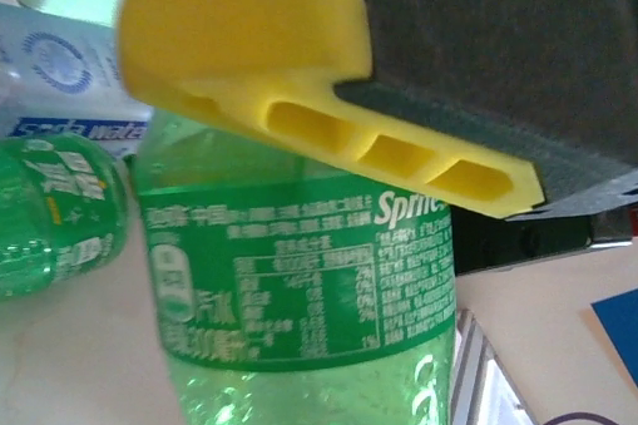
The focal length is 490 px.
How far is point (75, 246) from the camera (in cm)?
18.6
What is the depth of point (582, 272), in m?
0.55
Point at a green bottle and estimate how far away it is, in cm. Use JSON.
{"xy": [303, 282], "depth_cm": 7.2}
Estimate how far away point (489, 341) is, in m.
0.63
